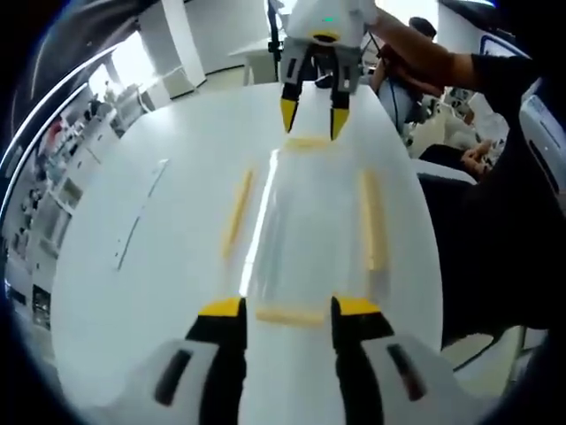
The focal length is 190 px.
> What's the camera's distance to the spot at (368, 322)? Tell me briefly.
The spot at (368, 322) sits 7.0 centimetres from the camera.
> Please tell me the depth of the spot at (318, 302) as seen from the camera. Answer in a sentence.
Measured from the camera, the spot at (318, 302) is 20.8 centimetres away.
> Which object has the greater depth, the spot at (390, 217) or the spot at (199, 209)? Answer in a sentence.
Comparing the spot at (390, 217) with the spot at (199, 209), the object at greater depth is the spot at (199, 209).
> What's the as-the-crow-flies distance from the spot at (325, 146) to the spot at (199, 209)? Answer in a sentence.
The Euclidean distance from the spot at (325, 146) to the spot at (199, 209) measures 26.9 centimetres.
> Find the distance between the spot at (325, 146) and the camera. Answer in a sentence.
The spot at (325, 146) lies at roughly 35.4 centimetres from the camera.
> Give me the range from the camera to the spot at (253, 168). Use a full sentence.
The distance from the camera to the spot at (253, 168) comes out to 34.1 centimetres.
